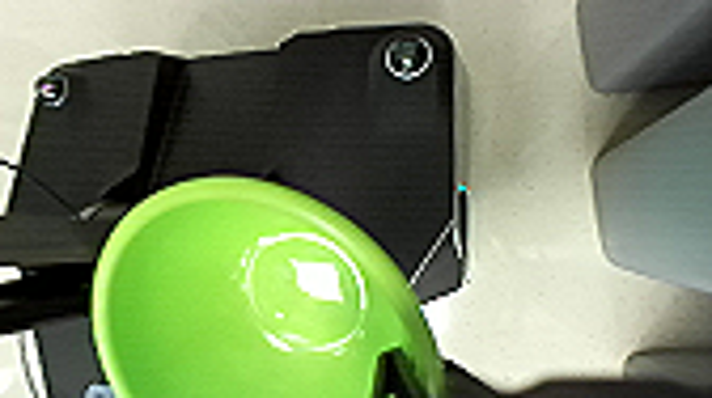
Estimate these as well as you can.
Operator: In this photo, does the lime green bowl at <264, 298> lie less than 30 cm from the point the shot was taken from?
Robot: yep
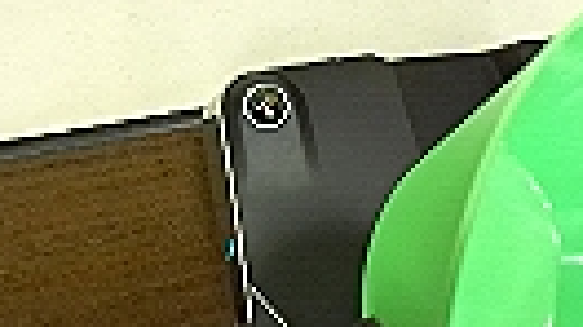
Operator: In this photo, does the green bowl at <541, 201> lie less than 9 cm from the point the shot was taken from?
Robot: nope
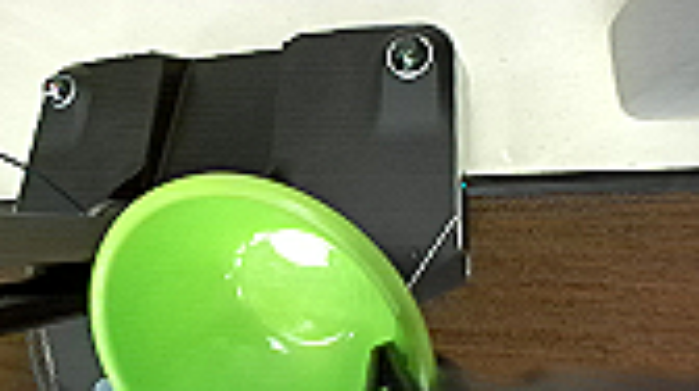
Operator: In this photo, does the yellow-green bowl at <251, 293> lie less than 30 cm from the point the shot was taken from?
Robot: yep
